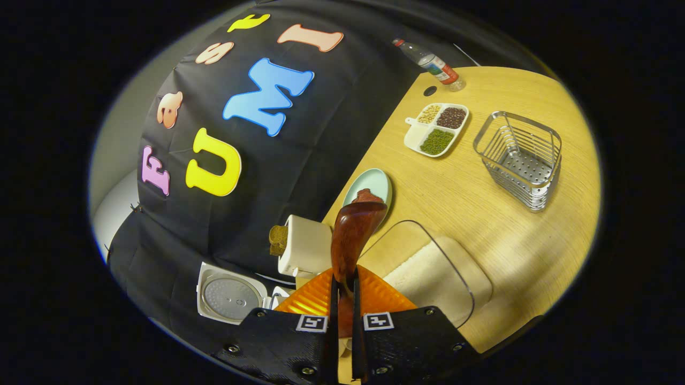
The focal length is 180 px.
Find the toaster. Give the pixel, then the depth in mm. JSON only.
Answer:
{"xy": [303, 245], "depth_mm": 438}

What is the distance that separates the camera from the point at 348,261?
0.104 metres

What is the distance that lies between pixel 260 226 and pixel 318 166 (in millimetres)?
482

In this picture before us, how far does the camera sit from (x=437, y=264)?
219 millimetres

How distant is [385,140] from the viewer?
53.7cm

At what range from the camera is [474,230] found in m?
0.194

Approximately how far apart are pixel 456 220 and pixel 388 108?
60.4 centimetres

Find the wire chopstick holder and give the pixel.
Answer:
[519, 160]

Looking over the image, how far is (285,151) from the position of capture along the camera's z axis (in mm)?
680

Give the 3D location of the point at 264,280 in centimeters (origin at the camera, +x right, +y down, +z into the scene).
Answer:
(-53.6, 65.8, 93.2)

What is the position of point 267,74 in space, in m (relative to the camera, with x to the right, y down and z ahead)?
(-0.316, -0.566, 0.485)

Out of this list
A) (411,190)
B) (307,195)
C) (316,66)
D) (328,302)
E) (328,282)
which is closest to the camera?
(328,302)

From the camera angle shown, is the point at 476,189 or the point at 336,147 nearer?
the point at 476,189

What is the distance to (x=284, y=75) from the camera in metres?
0.502

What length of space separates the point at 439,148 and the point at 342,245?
1.020 feet

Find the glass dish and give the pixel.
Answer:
(428,272)

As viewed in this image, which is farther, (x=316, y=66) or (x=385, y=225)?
(x=316, y=66)

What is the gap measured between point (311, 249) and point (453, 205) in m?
0.368

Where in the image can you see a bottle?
(433, 63)

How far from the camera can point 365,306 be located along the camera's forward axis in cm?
7.9

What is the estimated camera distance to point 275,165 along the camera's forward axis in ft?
2.313
